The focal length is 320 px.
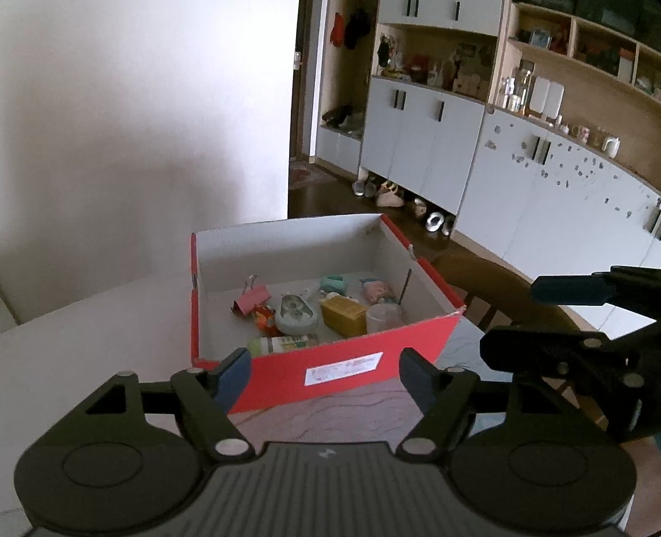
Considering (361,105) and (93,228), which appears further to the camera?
(361,105)

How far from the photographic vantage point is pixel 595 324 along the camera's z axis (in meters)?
1.346

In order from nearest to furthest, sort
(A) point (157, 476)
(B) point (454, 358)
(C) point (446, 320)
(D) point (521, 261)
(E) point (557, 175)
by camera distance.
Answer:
(A) point (157, 476), (C) point (446, 320), (B) point (454, 358), (E) point (557, 175), (D) point (521, 261)

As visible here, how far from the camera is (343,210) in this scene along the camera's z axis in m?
2.282

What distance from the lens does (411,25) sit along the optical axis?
1657mm

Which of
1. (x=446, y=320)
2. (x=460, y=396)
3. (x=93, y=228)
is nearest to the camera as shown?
(x=460, y=396)

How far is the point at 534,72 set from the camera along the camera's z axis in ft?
4.588

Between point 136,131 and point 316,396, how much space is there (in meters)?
0.945

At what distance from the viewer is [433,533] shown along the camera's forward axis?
0.033 meters

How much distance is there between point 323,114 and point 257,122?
1890mm

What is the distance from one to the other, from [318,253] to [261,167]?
0.850 meters

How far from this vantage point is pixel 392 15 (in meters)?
1.674

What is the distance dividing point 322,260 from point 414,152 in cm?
187.3

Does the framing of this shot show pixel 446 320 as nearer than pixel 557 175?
Yes

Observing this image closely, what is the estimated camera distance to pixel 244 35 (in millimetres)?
824

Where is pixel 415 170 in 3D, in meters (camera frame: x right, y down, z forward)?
(0.597, -0.688, 2.115)

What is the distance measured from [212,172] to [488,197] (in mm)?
1541

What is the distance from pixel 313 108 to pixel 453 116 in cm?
140.5

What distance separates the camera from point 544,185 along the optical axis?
140.8cm

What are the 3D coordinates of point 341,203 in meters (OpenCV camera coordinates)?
(0.083, -0.495, 2.381)

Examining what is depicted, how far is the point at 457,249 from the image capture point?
1.977 metres

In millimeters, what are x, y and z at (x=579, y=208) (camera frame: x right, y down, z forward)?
(1317, -324, 1279)
